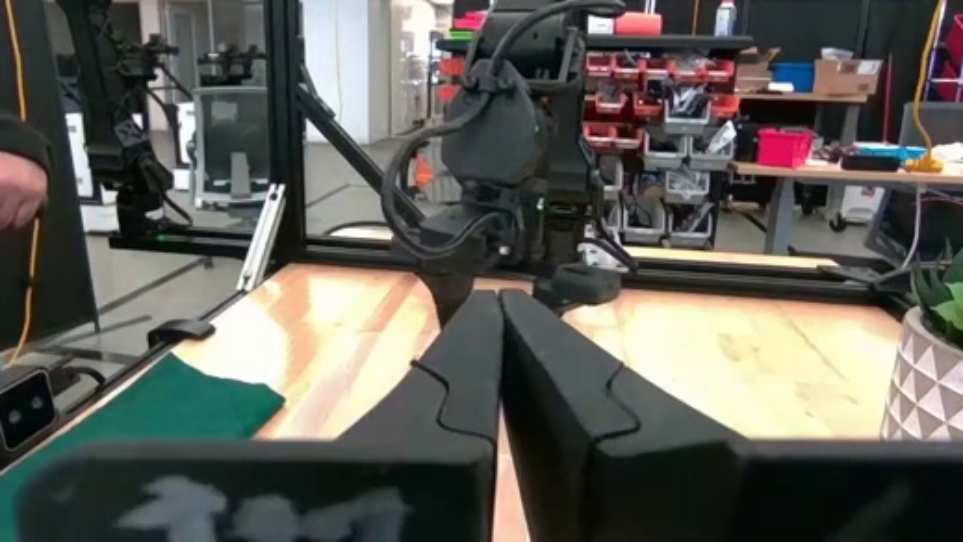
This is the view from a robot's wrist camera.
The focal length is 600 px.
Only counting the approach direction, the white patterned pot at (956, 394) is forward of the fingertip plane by 15.0 cm.
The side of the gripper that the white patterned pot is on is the right.
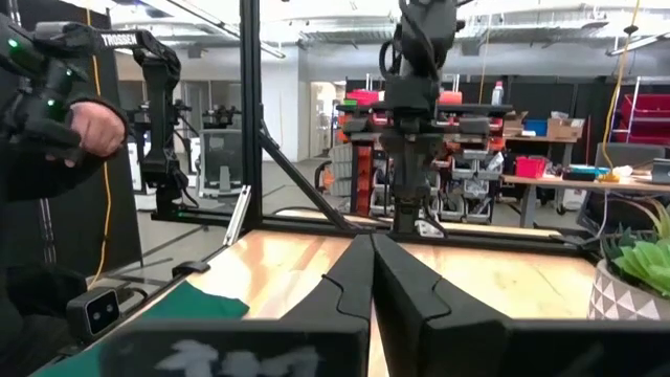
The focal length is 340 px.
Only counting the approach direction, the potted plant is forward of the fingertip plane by 16.2 cm.
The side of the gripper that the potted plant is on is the right.
